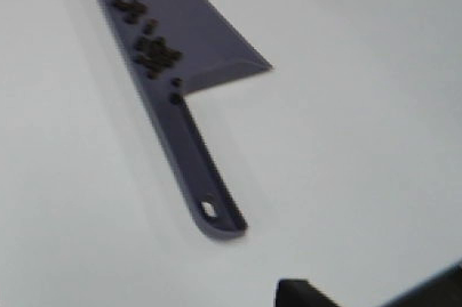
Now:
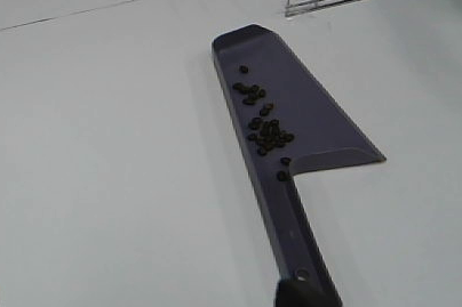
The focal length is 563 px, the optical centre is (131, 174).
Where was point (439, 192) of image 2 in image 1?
[325, 94]
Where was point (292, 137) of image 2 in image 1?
[179, 55]
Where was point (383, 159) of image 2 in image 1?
[270, 68]
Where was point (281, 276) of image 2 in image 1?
[186, 205]
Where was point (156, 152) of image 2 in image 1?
[39, 88]
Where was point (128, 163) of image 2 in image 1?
[10, 105]
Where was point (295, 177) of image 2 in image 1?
[187, 98]
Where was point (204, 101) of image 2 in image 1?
[82, 24]
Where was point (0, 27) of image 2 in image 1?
out of view
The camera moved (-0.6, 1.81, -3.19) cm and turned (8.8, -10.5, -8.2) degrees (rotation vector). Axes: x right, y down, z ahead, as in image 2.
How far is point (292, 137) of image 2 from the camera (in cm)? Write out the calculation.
In image 1: (179, 55)
Lens distortion: small
Corrected for the turn = (179, 55) rotated by (-8.8, 10.5, 8.2) degrees = (294, 156)
Disparity in y = 156 - 137 = 19 px
Pixels from centre = 156 - 174 = -18 px
Depth = (focal length * move down - pixels from centre * move ahead) / disparity = (563 * 1.81 - (-18) * (-3.19)) / 19 = (1019.03 - 57.42) / 19 = 961.61 / 19 = 50.6 cm
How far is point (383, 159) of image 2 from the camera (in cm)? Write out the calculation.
In image 1: (270, 68)
Lens distortion: small
Corrected for the turn = (270, 68) rotated by (-8.8, 10.5, 8.2) degrees = (391, 181)
Disparity in y = 181 - 159 = 22 px
Pixels from centre = 181 - 174 = 7 px
Depth = (focal length * move down - pixels from centre * move ahead) / disparity = (563 * 1.81 - 7 * (-3.19)) / 22 = (1019.03 - (-22.33)) / 22 = 1041.36 / 22 = 47.3 cm
